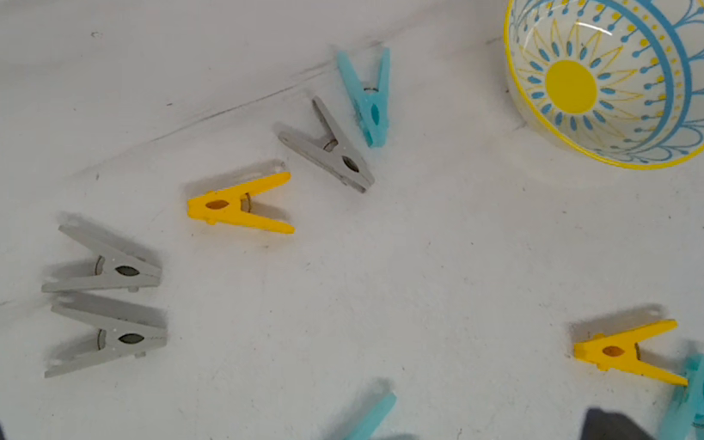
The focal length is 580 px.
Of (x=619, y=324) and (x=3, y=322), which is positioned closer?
(x=3, y=322)

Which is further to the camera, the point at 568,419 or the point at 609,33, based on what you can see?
the point at 609,33

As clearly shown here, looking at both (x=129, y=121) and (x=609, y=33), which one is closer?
(x=129, y=121)

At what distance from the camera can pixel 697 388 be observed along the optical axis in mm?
333

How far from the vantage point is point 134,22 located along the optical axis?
310mm

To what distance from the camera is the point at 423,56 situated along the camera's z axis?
0.34m

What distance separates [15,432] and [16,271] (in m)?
0.07

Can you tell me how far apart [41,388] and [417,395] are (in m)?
0.18

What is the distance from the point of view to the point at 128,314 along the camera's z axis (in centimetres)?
28.6

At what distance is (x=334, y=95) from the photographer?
32.9cm

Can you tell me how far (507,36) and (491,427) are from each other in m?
0.18

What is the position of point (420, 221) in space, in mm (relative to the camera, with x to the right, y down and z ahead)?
(36, -2, 327)

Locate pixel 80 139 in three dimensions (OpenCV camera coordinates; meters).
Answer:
(-0.146, -0.040, 0.294)

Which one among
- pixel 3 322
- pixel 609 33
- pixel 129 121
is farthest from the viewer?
pixel 609 33

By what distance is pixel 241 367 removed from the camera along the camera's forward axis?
295mm

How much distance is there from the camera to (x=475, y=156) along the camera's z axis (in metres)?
0.34

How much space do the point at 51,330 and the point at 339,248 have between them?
14.8cm

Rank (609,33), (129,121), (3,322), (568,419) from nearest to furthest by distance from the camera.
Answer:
1. (3,322)
2. (129,121)
3. (568,419)
4. (609,33)

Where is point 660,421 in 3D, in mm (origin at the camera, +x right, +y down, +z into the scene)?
(153, 91, 337)

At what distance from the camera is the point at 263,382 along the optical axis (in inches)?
11.64

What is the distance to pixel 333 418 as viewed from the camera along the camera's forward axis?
11.84 inches

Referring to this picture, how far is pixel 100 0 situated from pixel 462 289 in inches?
9.97

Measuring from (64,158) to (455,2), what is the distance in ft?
0.81
